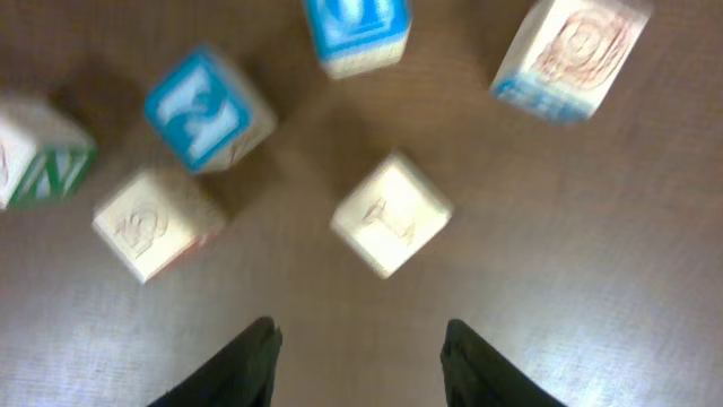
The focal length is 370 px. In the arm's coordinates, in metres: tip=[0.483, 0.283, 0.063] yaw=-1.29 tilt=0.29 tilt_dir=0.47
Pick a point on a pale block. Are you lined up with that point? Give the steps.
Pale block: at (391, 213)
Spot straight below the gripper: (367, 258)
Gap right in the image: about 0.010 m
Gap up in the image: about 0.026 m
Image right, in the arm's axes = (cos(yaw), sin(yaw)) = (cos(-1.29), sin(-1.29)) = (0.277, -0.961)
Image up, in the arm's axes = (-sin(yaw), cos(yaw)) = (0.961, 0.277)
Move = gap right * image right + gap up * image up = 0.010 * (0.277, -0.961) + 0.026 * (0.961, 0.277) = (0.028, -0.002) m
Target = tip + move = (0.483, 0.283) + (0.028, -0.002) = (0.511, 0.281) m
Length of the move = sqrt(0.028^2 + (-0.002)^2) = 0.028 m
Lined up (within 0.02 m)? 0.028 >= 0.02, so no
